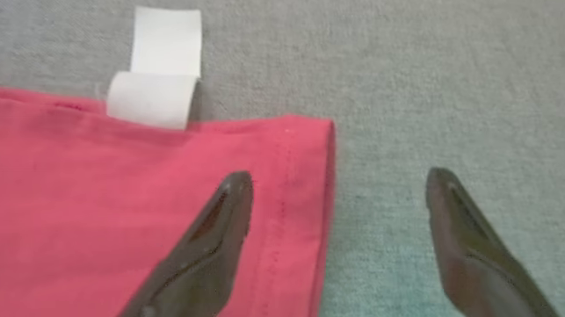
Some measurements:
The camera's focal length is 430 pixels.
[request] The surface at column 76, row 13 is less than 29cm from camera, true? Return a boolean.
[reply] true
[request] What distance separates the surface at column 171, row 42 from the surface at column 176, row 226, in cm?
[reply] 7.8cm
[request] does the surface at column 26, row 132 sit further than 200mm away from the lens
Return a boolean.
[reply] false
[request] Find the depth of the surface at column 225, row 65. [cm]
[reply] 17.5cm
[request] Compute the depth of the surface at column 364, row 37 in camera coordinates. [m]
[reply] 0.188m
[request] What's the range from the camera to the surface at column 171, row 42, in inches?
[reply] 7.0in
